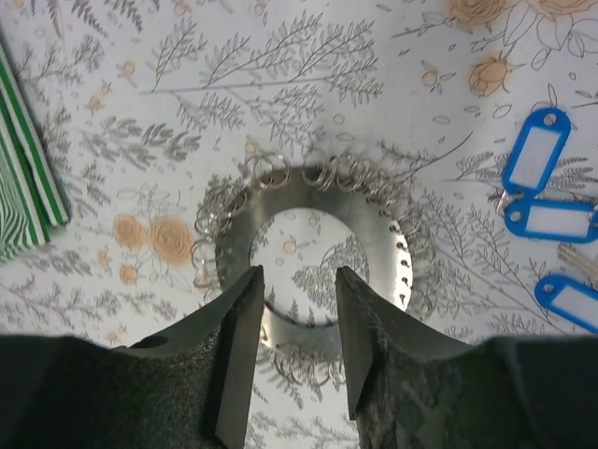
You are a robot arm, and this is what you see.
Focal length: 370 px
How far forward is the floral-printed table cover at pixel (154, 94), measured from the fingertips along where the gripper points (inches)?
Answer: Something like 6 in.
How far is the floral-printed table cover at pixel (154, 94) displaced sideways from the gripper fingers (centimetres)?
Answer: Just about 10 cm to the left.
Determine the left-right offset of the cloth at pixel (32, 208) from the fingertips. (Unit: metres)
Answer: It's 0.21 m to the left.
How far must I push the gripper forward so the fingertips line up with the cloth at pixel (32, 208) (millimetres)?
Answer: Close to 115 mm.
